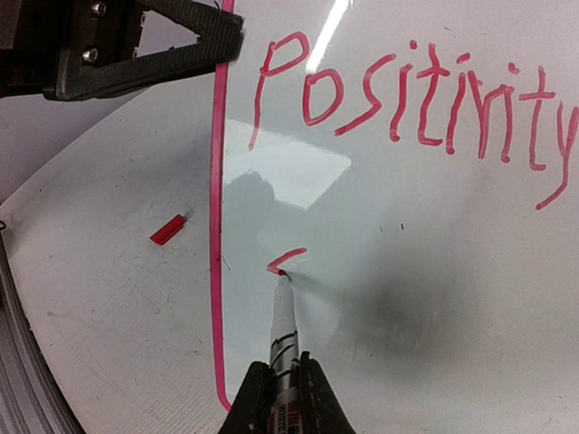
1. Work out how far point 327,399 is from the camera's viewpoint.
~7.1 cm.
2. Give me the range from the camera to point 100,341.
~24.9 cm.
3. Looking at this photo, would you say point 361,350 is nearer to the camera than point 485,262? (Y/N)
N.
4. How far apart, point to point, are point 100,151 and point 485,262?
~53.5 cm.
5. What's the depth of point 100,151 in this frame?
~45.3 cm.
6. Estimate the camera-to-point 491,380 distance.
~12.2 cm.
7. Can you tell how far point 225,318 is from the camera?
~15.4 cm.
